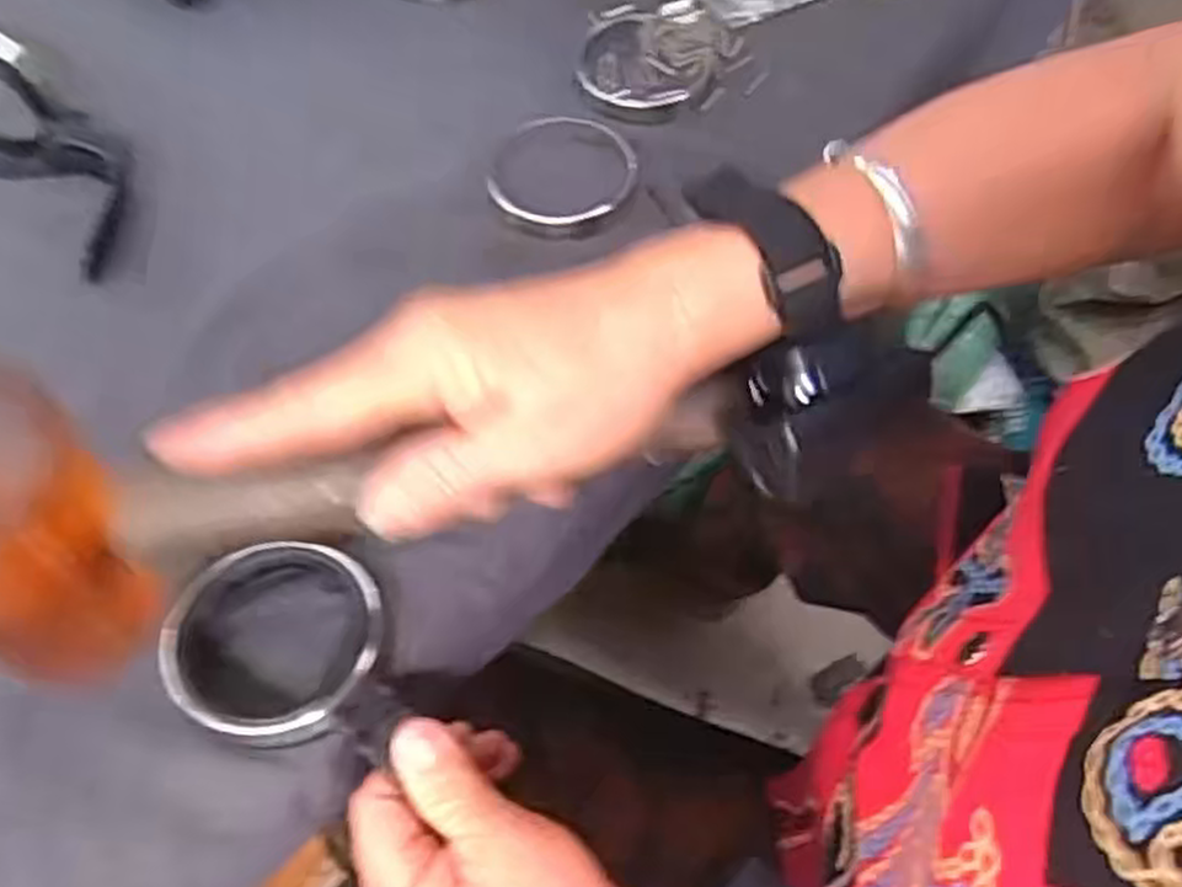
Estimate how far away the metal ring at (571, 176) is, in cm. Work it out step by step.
Edges: (486, 176), (639, 176)
Real span ≈ 7.6 cm
Span in the image = 639 − 486 = 153 px
Focal length ≈ 940 px
Depth = focal length × real span ÷ span in the image = 940 × 7.6 ÷ 153 = 46.7 cm
